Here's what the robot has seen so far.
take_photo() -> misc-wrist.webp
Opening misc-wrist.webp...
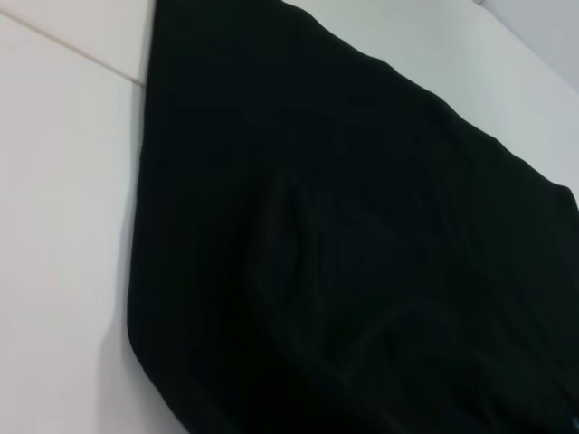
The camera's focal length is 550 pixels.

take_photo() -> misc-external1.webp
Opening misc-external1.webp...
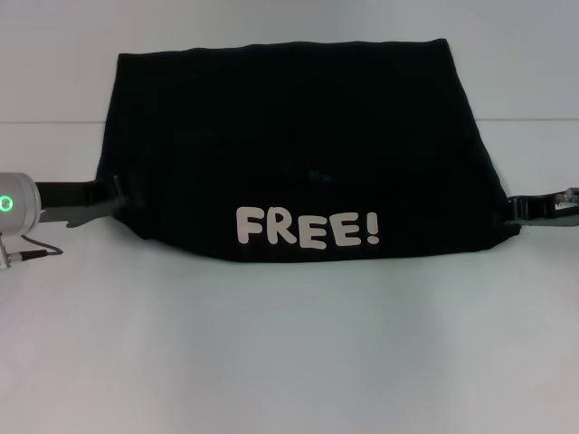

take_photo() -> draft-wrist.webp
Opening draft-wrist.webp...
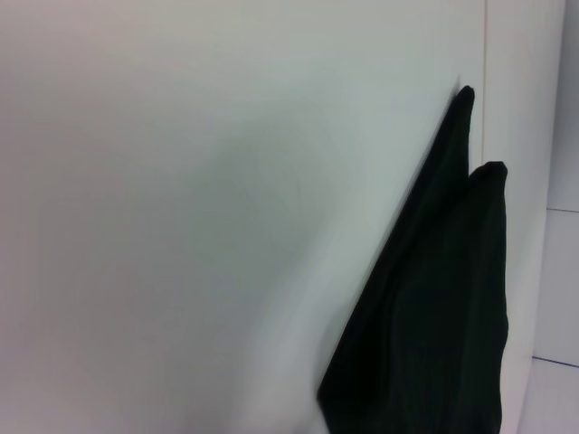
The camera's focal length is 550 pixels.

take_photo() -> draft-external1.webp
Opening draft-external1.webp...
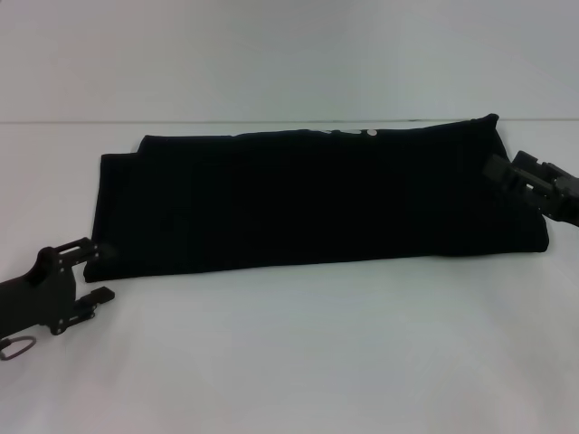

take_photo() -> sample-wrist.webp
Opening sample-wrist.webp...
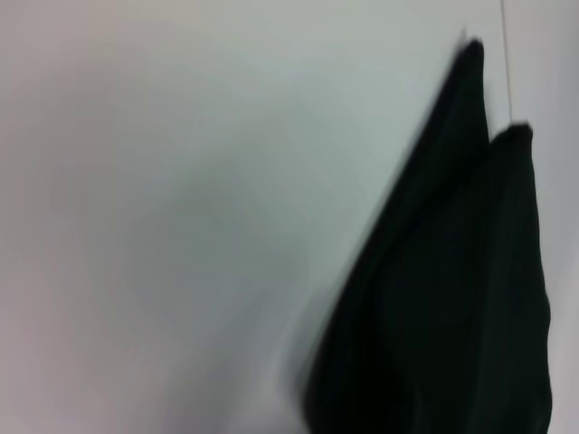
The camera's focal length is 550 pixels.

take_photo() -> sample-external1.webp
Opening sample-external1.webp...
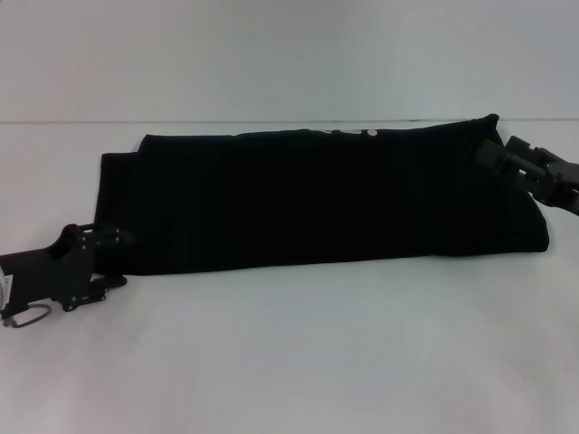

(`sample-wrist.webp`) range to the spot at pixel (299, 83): 6.1 inches.
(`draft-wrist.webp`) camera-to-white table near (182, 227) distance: 4.4 inches.
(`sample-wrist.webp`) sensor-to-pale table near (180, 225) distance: 4.8 inches.
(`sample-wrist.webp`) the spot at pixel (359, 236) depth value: 7.8 inches.
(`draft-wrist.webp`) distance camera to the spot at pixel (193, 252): 4.5 inches.
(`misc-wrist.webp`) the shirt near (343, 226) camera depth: 13.1 inches.
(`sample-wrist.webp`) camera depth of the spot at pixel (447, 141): 9.8 inches.
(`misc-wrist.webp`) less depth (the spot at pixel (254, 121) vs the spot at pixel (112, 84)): The spot at pixel (112, 84).
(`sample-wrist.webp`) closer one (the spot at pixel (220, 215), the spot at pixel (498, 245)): The spot at pixel (220, 215).
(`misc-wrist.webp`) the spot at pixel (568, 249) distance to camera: 21.9 inches.
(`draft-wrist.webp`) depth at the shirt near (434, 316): 10.1 inches.
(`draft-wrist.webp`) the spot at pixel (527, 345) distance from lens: 40.1 inches.
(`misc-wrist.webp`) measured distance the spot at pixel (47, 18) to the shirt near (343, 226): 7.6 inches.
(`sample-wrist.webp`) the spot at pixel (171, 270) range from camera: 4.8 inches.
